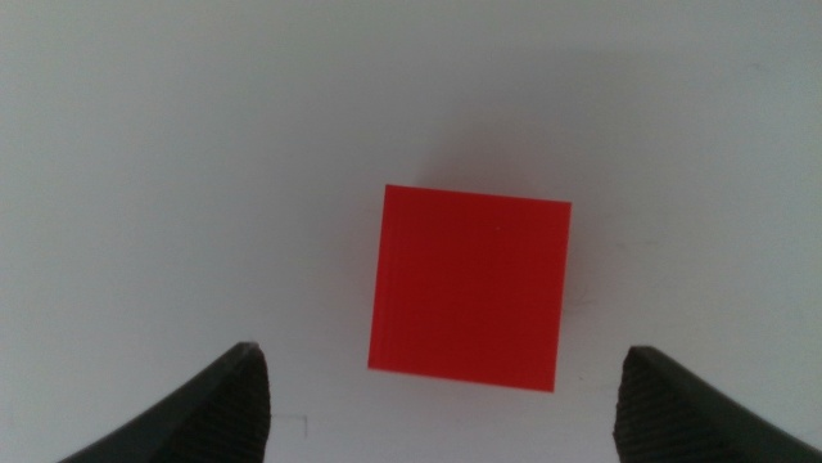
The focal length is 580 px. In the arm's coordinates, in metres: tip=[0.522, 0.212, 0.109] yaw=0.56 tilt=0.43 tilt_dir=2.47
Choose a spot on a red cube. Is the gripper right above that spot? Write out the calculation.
Red cube: pixel (469, 287)
Spot straight below the gripper: (457, 357)
Offset right in the picture ≈ 0.003 m
Offset up in the picture ≈ 0.018 m
Picture right, in the arm's axes = (cos(yaw), sin(yaw)) = (cos(0.56), sin(0.56)) = (0.847, 0.531)
Picture up, in the arm's axes = (-sin(yaw), cos(yaw)) = (-0.531, 0.847)
Move = offset right · picture right + offset up · picture up = 0.003 · (0.847, 0.531) + 0.018 · (-0.531, 0.847) = (-0.007, 0.017) m
Target = tip + move = (0.522, 0.212) + (-0.007, 0.017) = (0.515, 0.229) m
Length of the move = √((-0.007)² + 0.017²) = 0.018 m
Lined up (within 0.02 m)? 0.018 < 0.02, so yes
